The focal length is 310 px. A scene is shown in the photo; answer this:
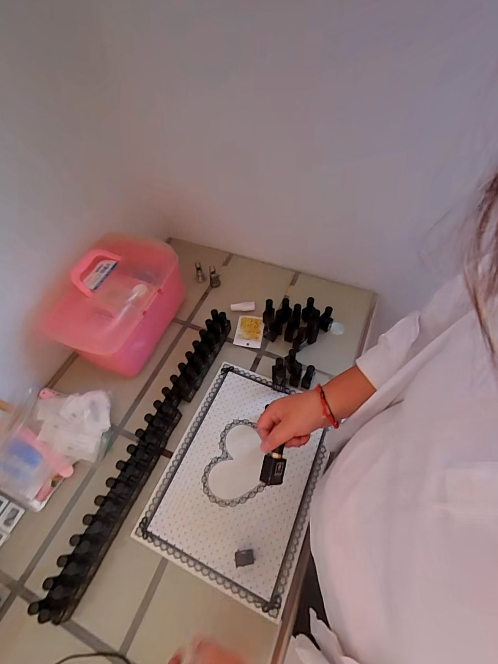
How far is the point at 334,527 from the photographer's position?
35.4cm

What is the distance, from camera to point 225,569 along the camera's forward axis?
55.4 centimetres

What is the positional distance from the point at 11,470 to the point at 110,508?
0.263 m

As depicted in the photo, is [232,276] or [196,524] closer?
[196,524]

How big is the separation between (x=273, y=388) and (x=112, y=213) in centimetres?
62.2

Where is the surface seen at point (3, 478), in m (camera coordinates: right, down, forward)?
(-0.501, 0.298, 0.635)

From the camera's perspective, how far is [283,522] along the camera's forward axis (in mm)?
587

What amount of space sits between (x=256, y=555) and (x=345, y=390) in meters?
0.362

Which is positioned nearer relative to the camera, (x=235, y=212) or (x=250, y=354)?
(x=235, y=212)

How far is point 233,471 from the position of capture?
2.094ft

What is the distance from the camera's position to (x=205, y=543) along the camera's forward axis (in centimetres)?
57.4

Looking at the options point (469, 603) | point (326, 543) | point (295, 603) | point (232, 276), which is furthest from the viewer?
point (232, 276)

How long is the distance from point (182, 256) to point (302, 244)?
481mm

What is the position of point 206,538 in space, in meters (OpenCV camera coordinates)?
(-0.079, 0.383, 0.578)

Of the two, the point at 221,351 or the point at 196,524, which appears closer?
the point at 196,524

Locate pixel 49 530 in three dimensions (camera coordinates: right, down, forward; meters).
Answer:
(-0.384, 0.381, 0.599)

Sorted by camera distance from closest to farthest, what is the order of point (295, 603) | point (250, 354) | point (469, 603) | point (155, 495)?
point (469, 603) < point (295, 603) < point (155, 495) < point (250, 354)

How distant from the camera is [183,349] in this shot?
2.713 ft

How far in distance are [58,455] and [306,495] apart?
1.697ft

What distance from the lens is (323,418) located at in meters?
0.448

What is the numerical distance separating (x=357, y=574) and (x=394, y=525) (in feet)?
0.350

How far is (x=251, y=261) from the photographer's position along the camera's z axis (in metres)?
0.957

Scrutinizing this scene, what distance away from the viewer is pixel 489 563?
0.165 m
